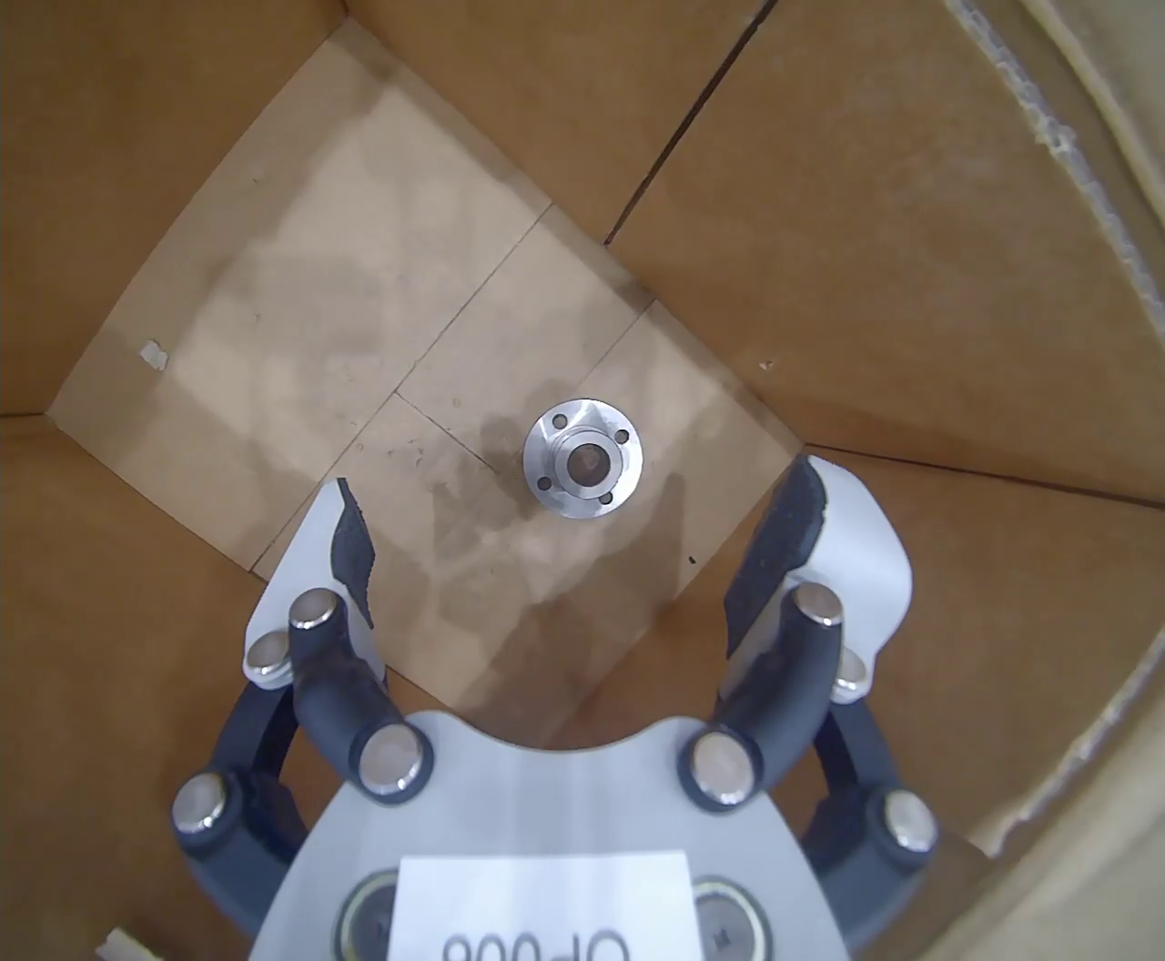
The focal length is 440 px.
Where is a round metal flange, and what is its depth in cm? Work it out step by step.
Pixel: (584, 451)
Endpoints: (523, 458), (642, 458)
Size in the image = 642 - 523 = 119 px
Real size: about 5.6 cm
Depth = focal length * real size / size in the image = 440 * 5.6 / 119 = 20.7 cm
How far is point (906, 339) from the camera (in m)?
0.113
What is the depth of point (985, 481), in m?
0.130
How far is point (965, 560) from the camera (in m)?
0.121
